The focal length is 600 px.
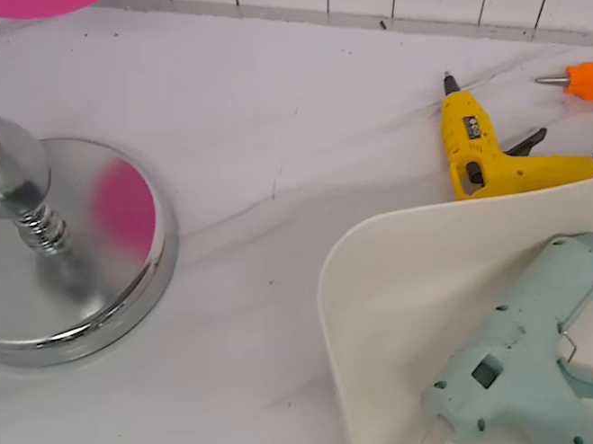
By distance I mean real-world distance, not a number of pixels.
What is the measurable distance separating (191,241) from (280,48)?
0.180m

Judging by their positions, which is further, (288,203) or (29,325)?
(288,203)

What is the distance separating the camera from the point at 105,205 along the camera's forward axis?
1.351 ft

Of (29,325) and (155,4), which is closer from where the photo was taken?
(29,325)

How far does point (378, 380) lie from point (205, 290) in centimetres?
12.3

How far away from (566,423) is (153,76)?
0.374 metres

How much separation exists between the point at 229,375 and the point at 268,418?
0.035 metres

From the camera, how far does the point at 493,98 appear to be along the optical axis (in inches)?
18.83

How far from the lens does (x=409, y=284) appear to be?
0.386m

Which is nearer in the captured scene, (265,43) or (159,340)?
(159,340)

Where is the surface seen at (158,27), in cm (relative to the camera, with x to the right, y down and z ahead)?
(-10.5, -14.2, 52.0)

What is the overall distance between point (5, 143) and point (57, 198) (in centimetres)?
8.6

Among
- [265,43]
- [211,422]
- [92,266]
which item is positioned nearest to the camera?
[211,422]

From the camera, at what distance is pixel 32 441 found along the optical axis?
1.141 ft

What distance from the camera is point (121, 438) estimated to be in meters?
0.346

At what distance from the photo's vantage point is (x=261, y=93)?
0.484 meters

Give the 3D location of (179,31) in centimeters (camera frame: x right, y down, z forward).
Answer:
(-8.9, -13.9, 51.7)

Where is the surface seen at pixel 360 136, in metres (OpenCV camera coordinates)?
(0.051, -0.058, 0.460)

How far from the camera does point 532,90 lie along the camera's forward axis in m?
0.483

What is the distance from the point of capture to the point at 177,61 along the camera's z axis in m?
0.500

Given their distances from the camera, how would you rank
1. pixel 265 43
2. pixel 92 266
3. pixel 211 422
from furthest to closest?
1. pixel 265 43
2. pixel 92 266
3. pixel 211 422

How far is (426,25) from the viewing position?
1.715 feet

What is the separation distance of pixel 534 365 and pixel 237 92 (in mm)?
291
